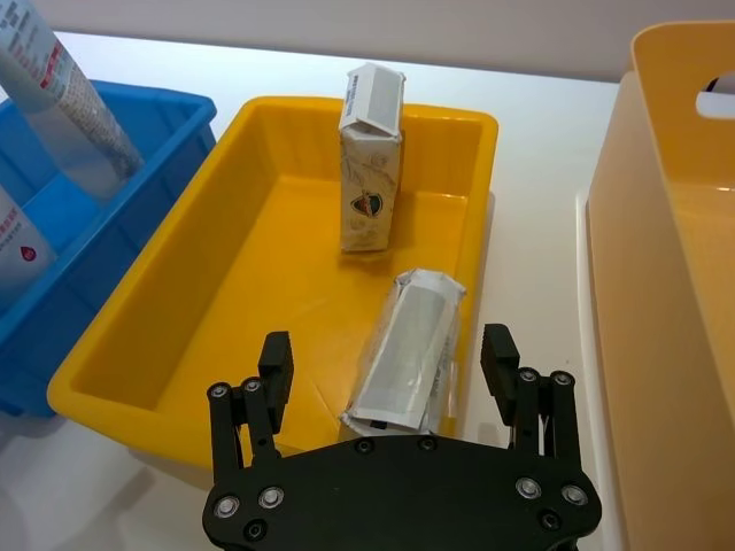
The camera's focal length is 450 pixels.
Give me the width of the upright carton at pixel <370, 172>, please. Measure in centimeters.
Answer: 3 centimeters
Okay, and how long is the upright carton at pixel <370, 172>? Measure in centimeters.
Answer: 12 centimeters
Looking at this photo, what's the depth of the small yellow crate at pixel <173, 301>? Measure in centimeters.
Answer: 26 centimeters
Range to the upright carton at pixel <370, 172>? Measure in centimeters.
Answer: 25 centimeters
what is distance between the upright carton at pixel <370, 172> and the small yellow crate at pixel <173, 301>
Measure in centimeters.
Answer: 14 centimeters
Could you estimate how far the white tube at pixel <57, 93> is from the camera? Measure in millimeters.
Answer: 267 millimeters
